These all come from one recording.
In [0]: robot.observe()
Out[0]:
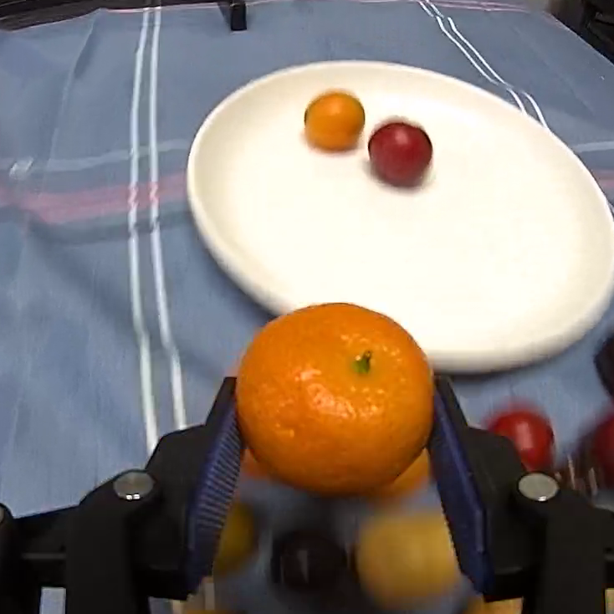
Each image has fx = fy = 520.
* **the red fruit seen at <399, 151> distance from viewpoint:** 298 mm
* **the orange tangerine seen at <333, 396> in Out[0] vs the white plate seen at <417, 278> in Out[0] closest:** the orange tangerine
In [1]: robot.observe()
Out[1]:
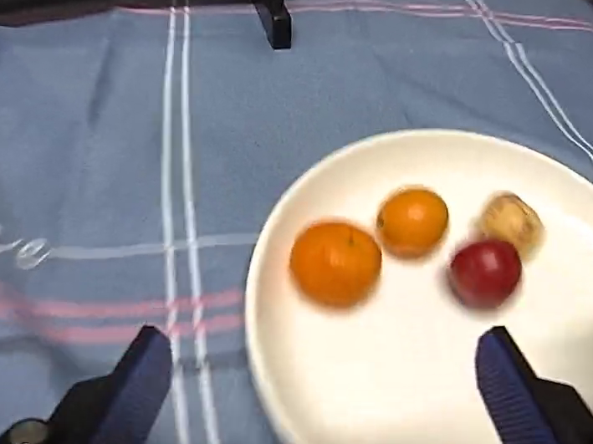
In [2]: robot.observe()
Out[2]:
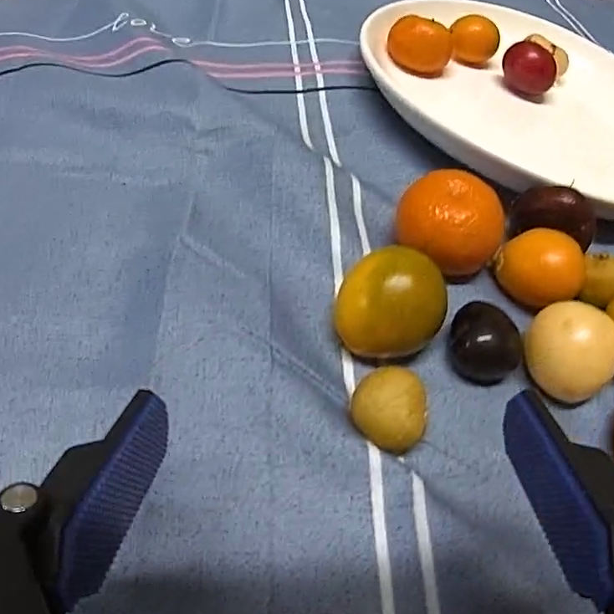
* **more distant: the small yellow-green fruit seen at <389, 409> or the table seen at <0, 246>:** the table
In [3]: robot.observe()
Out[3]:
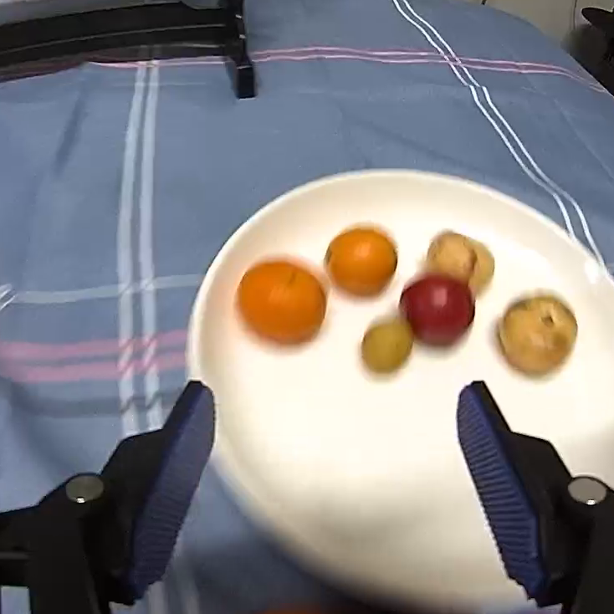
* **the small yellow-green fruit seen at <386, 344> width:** 26 mm
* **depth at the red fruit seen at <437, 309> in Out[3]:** 253 mm
